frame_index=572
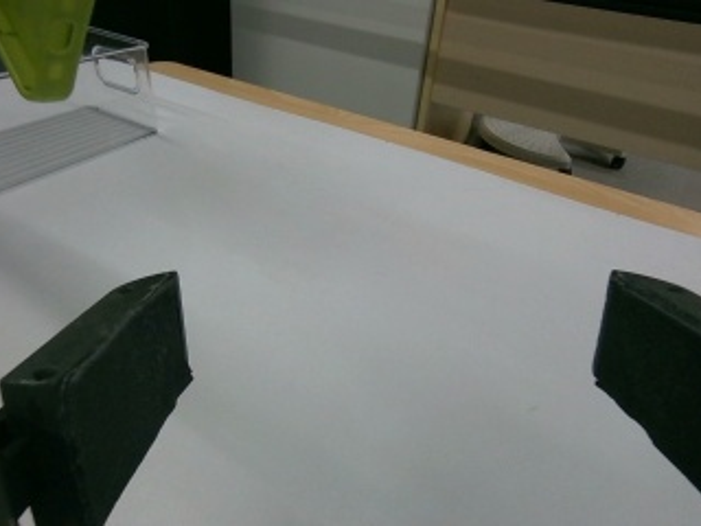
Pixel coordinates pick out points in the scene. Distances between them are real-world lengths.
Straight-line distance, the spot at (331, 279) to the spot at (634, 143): 131 centimeters.
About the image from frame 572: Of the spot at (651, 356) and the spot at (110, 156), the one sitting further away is the spot at (110, 156).
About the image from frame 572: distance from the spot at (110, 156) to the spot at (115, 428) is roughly 36 centimeters
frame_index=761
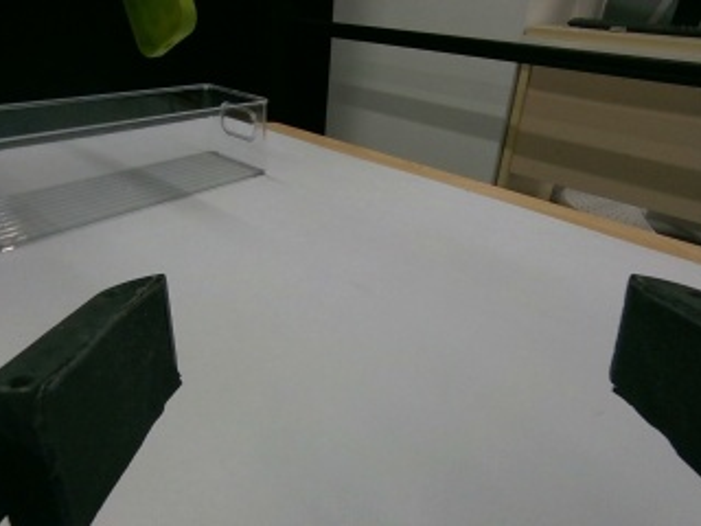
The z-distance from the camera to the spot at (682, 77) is 90 centimeters.
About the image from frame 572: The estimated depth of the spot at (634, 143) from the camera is 127 centimeters.
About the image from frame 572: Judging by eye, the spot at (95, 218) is 31 centimeters from the camera.
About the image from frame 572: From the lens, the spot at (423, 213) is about 34 centimeters away.
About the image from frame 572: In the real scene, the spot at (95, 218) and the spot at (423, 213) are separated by 22 centimeters, point to point.
